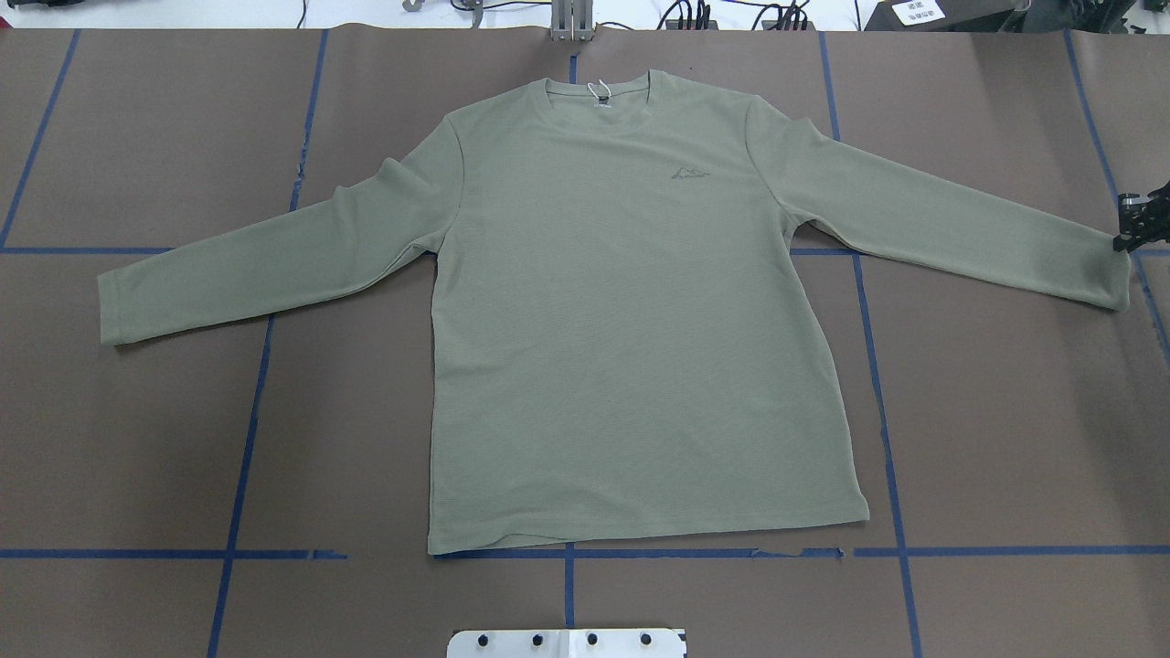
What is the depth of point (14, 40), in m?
1.02
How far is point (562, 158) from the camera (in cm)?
95.1
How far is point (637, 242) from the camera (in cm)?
90.2
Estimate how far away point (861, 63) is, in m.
1.03
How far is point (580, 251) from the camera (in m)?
0.90
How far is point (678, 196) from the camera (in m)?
0.93
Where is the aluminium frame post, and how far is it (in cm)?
(570, 20), 98.7 cm
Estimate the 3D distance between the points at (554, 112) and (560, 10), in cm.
15.1
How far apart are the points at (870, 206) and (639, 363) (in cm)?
41.9
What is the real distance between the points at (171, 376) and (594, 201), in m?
0.61
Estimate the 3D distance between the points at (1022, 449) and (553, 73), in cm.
84.8
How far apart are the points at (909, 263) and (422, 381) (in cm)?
68.6
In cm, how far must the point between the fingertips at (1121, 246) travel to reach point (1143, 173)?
14.2
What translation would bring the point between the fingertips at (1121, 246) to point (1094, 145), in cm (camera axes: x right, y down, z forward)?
1.9, -16.3, 7.2
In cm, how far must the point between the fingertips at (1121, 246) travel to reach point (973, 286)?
22.8
